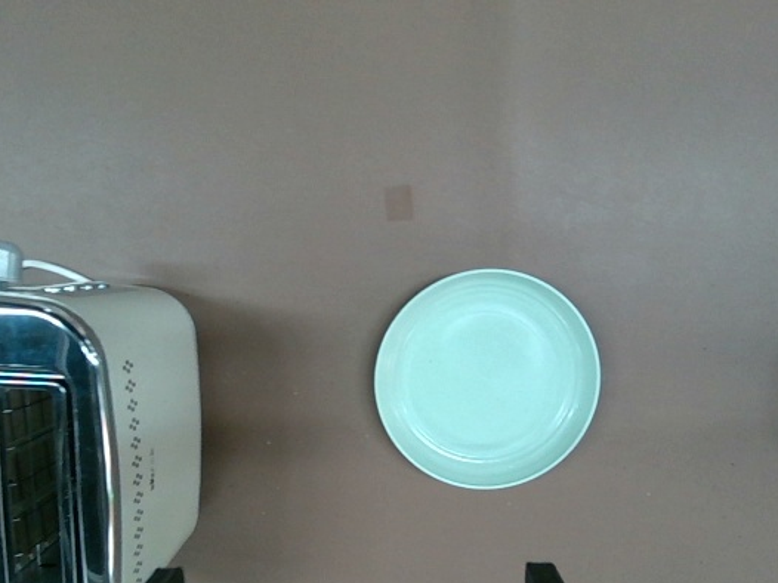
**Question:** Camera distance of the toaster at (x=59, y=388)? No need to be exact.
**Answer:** 14 in

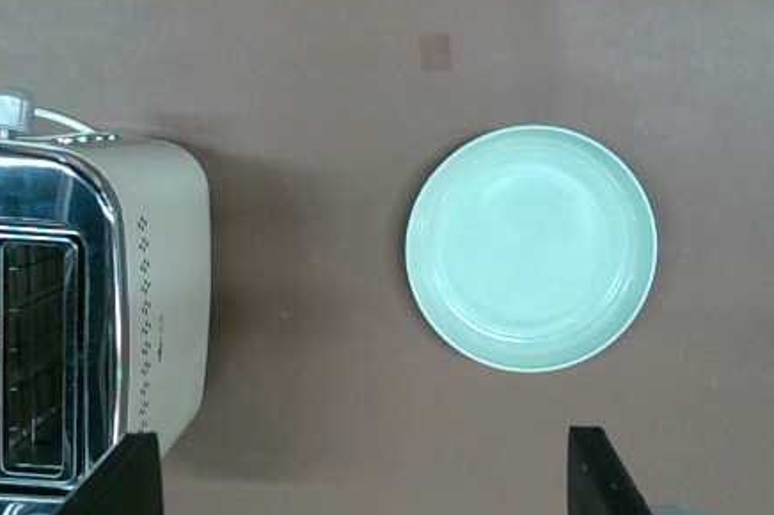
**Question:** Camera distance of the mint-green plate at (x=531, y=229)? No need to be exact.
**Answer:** 22 in

